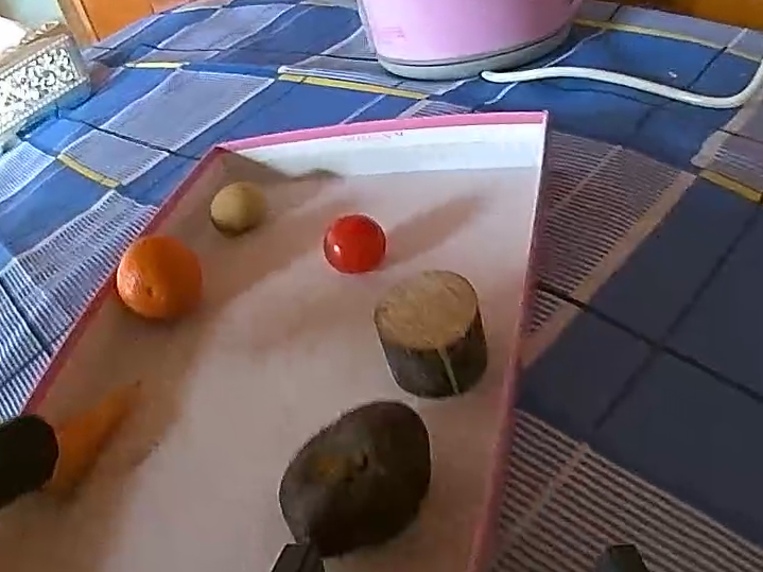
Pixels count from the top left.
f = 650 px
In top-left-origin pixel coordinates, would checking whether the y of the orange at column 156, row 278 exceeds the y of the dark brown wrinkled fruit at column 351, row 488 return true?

No.

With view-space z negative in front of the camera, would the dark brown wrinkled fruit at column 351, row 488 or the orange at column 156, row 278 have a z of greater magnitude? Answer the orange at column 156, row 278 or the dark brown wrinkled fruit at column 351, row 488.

The orange.

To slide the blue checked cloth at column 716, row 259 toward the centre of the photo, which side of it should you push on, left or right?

Right.

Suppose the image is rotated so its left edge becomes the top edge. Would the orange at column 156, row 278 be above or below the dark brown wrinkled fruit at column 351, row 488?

Above.

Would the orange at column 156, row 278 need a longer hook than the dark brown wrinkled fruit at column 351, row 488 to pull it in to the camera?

Yes.

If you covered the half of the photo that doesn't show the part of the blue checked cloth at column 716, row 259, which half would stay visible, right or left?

Right.

